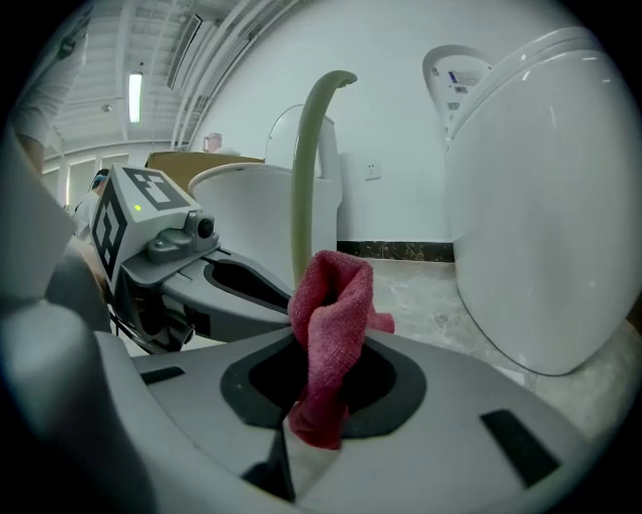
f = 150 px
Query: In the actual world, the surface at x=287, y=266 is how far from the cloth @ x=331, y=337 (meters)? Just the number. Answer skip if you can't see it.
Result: 0.448
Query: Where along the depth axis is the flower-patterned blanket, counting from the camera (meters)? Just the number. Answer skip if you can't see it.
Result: skip
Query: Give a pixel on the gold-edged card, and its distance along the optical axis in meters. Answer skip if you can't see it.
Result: skip
